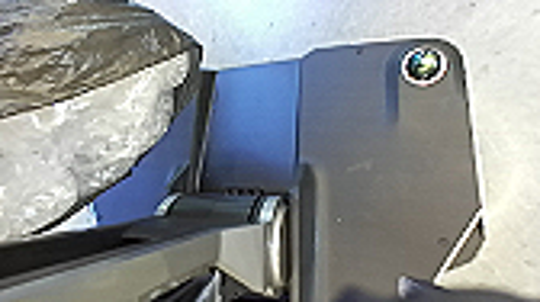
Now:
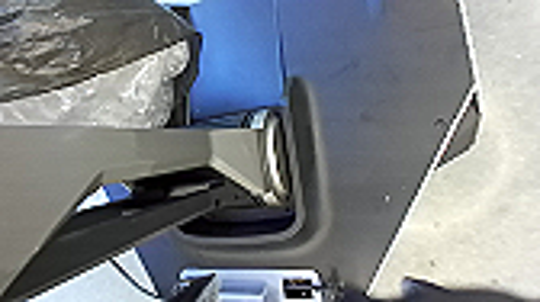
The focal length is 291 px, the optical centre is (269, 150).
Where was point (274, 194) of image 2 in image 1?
[273, 290]
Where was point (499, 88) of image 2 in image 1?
[504, 197]
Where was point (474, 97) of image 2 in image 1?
[479, 222]
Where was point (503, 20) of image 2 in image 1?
[511, 134]
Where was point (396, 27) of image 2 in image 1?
[411, 140]
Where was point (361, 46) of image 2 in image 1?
[376, 150]
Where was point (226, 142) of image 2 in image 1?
[234, 242]
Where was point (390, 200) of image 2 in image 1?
out of view
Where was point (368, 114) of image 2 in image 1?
[374, 217]
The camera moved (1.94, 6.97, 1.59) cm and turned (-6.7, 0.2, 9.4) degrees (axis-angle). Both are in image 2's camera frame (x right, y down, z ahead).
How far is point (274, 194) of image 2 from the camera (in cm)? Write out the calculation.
Same point in image 1: (273, 290)
Lens distortion: small
Without the rotation = (273, 290) rotated by (6.7, -0.2, -9.4) degrees = (291, 248)
Disparity in y = 248 - 194 = 54 px
Pixels from centre = 248 - 150 = 98 px
Depth = (focal length * move down - pixels from centre * move ahead) / disparity = (291 * 6.97 - 98 * 1.59) / 54 = (2028.27 - 155.82) / 54 = 1872.45 / 54 = 34.7 cm
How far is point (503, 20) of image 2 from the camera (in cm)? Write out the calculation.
Same point in image 1: (511, 134)
Lens distortion: small
Without the rotation = (511, 134) rotated by (6.7, -0.2, -9.4) degrees = (506, 59)
Disparity in y = 59 - 20 = 39 px
Pixels from centre = 59 - 150 = -91 px
Depth = (focal length * move down - pixels from centre * move ahead) / disparity = (291 * 6.97 - (-91) * 1.59) / 39 = (2028.27 - (-144.69)) / 39 = 2172.96 / 39 = 55.7 cm
